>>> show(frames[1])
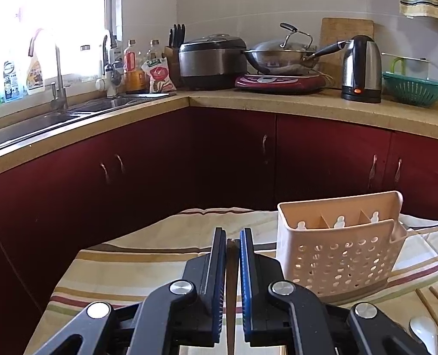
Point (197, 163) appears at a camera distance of 1077 mm.
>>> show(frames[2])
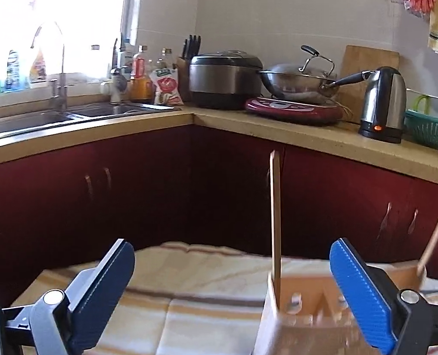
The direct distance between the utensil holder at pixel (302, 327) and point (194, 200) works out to 842 mm.
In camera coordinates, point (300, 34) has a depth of 1123 mm.
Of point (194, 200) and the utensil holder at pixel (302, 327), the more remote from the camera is point (194, 200).
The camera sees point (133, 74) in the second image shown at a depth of 1120 mm.
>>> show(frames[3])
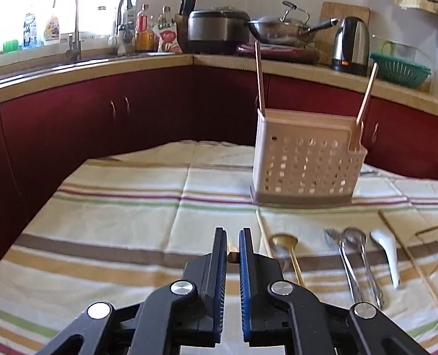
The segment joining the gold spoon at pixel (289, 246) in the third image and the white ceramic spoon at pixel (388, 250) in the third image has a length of 147 mm.
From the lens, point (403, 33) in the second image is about 815 mm away.
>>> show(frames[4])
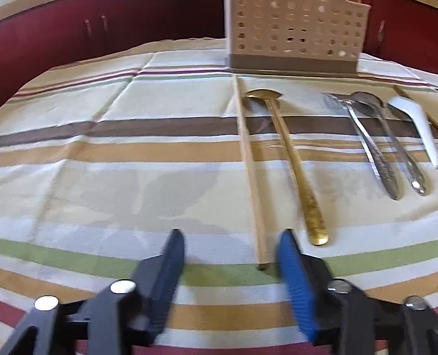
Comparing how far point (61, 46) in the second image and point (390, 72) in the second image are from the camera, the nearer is point (390, 72) in the second image.
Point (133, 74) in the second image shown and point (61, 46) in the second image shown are 373 mm apart.
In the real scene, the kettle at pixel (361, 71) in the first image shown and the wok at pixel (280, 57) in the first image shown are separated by 313 mm, point to point.
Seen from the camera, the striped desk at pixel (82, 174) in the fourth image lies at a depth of 176 mm.
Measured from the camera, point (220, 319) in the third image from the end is 335 mm away.
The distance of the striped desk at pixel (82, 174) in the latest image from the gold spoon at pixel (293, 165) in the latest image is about 149 mm.
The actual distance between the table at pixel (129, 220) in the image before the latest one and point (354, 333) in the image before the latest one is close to 366 mm.
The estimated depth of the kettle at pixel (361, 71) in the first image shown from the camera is 716 mm.
